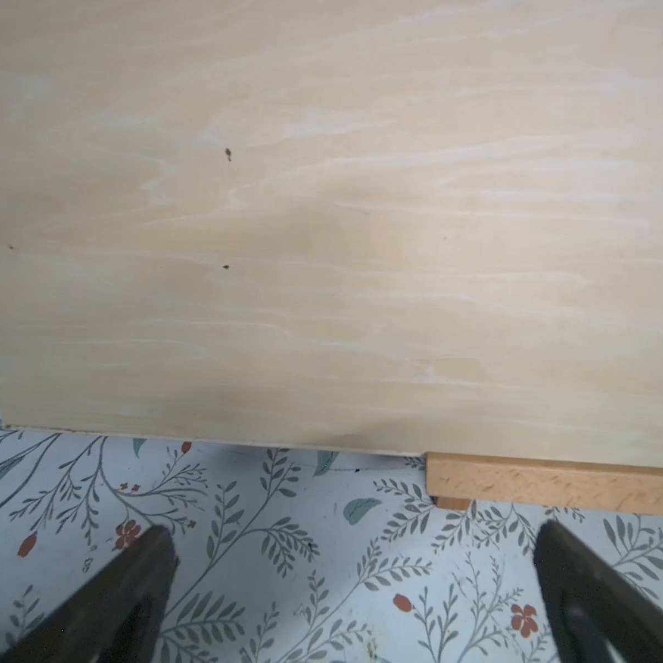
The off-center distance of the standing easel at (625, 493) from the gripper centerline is 5.0 inches right.
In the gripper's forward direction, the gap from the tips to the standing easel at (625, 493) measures 2.3 inches.
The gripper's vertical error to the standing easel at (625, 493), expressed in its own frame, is 2.0 inches down.
